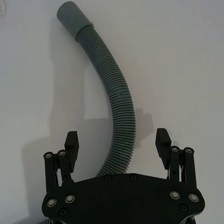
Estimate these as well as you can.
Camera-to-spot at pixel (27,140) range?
19.0 centimetres

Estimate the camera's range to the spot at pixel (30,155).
18.9 centimetres

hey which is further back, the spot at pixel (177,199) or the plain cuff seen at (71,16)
The plain cuff seen at (71,16)

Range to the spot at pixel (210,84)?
19.6 centimetres

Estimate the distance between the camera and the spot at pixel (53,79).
19.6 centimetres

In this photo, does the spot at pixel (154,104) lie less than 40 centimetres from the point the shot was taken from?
Yes

